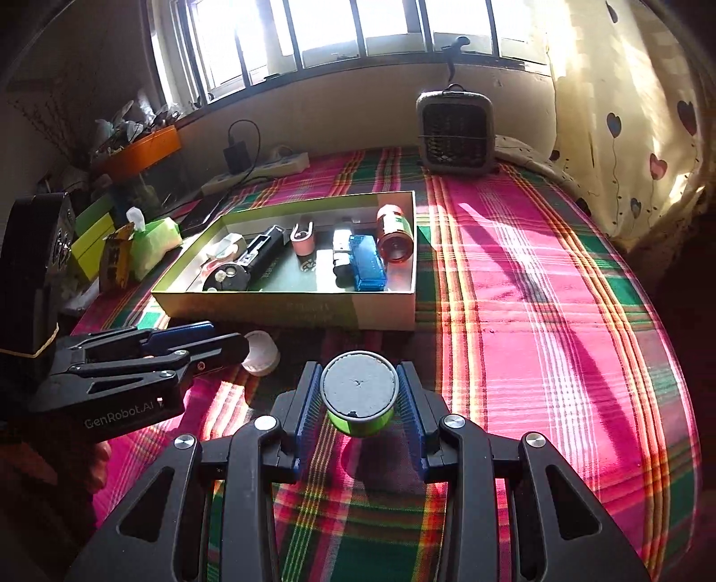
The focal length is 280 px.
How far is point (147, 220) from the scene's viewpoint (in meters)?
0.538

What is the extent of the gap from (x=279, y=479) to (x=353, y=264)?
169 millimetres

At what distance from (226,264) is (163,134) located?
58.4 centimetres

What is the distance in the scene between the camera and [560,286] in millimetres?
181

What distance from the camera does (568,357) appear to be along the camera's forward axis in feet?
0.453

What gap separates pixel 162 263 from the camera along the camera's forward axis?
1.091 ft

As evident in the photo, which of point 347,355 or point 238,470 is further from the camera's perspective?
point 347,355

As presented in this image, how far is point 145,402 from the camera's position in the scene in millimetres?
78

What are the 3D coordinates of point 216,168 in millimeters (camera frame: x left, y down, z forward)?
(371, -350, 604)

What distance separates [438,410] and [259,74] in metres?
0.737

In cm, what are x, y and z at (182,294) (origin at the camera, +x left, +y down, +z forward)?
(14.6, -0.5, 19.9)

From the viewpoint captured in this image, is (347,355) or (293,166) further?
(293,166)

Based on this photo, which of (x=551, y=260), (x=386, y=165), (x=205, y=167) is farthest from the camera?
(x=205, y=167)

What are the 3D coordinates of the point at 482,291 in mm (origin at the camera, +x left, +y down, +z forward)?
(-96, -7, 194)

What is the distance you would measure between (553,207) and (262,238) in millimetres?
357

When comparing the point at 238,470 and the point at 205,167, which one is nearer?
the point at 238,470

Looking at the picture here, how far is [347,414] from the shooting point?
0.103 metres

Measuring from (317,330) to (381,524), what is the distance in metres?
0.134

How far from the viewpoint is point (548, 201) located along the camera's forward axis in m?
0.288

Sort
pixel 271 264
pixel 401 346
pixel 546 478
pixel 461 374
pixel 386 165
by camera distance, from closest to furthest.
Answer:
pixel 546 478 → pixel 461 374 → pixel 401 346 → pixel 271 264 → pixel 386 165

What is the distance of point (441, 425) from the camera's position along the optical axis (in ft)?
0.251

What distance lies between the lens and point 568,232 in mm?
231

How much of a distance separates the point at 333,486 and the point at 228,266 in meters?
0.201
